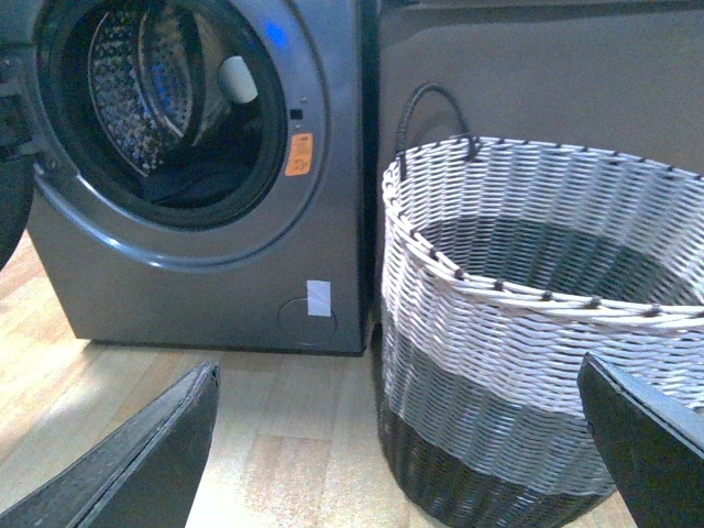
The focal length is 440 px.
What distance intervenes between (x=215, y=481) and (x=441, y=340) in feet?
1.495

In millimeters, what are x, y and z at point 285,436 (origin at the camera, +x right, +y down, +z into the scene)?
(-110, 273, 715)

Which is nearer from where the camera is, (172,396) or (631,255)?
(172,396)

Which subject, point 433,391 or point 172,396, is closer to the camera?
point 172,396

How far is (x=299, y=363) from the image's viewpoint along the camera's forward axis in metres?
0.836

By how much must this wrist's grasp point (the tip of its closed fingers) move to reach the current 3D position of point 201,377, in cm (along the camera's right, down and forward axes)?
(-3.9, 0.0, -1.0)

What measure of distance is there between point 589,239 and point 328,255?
0.379 m

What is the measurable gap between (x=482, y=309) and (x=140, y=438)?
0.304 m

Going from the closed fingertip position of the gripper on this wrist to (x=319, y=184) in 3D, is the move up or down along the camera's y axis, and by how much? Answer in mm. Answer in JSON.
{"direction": "up", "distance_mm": 144}

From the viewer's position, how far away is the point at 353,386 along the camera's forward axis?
0.794 meters

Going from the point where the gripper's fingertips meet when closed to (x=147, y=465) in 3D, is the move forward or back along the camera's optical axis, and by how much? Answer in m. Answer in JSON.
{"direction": "back", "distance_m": 0.029}

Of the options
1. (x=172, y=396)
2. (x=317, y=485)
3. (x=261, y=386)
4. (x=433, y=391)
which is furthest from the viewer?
(x=261, y=386)

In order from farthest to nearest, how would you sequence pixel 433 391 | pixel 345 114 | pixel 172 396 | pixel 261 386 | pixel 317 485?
1. pixel 261 386
2. pixel 317 485
3. pixel 345 114
4. pixel 433 391
5. pixel 172 396

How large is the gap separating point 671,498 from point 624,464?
0.010m

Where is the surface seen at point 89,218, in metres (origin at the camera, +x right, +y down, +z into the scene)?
(-0.431, -0.084, 0.713)

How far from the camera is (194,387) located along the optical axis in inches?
3.40

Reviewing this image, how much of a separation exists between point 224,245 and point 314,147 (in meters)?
0.229

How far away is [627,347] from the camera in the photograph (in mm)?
315

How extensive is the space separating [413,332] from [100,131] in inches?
23.71

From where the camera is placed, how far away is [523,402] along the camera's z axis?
1.228ft

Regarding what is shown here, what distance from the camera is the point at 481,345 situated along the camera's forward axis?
0.365 metres

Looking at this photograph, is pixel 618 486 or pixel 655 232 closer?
pixel 618 486

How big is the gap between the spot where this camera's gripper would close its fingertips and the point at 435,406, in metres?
0.390

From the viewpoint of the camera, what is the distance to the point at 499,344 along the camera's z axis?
35.3cm

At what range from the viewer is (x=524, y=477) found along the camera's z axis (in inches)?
17.25

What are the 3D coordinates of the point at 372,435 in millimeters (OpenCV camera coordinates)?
(33, 272, 716)

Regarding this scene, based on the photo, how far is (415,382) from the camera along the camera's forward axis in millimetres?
468
